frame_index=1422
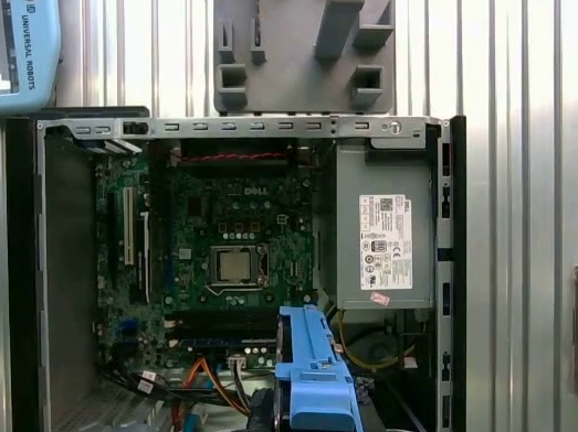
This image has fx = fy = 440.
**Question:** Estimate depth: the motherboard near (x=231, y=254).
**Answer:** It's about 48.8 cm away.

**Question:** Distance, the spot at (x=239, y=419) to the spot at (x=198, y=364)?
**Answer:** That's roughly 10.5 cm.

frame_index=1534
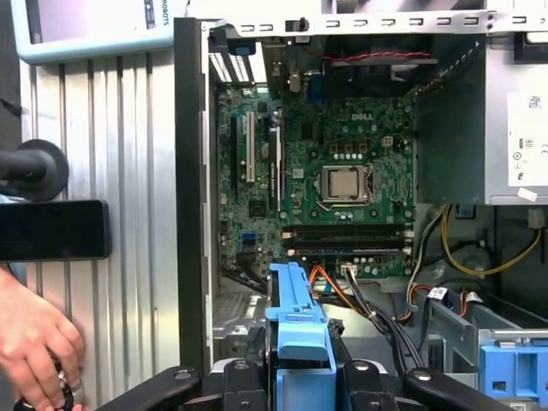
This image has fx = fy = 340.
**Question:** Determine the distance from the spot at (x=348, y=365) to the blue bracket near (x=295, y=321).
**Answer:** About 3.1 cm, straight-line.

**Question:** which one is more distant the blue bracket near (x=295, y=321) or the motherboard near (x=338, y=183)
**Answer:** The motherboard is deeper.

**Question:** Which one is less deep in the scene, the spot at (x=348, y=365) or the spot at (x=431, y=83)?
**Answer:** The spot at (x=348, y=365) is closest.

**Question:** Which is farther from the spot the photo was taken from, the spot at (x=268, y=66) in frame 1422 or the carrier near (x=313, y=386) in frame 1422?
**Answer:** It would be the spot at (x=268, y=66) in frame 1422.

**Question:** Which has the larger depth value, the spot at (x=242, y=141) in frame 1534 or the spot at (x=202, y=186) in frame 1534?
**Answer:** The spot at (x=242, y=141) in frame 1534 is further away.

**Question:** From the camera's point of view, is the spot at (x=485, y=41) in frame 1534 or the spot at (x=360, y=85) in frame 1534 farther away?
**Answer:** Looks like the spot at (x=360, y=85) in frame 1534.

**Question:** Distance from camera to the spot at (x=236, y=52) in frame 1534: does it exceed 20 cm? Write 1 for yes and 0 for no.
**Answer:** 1

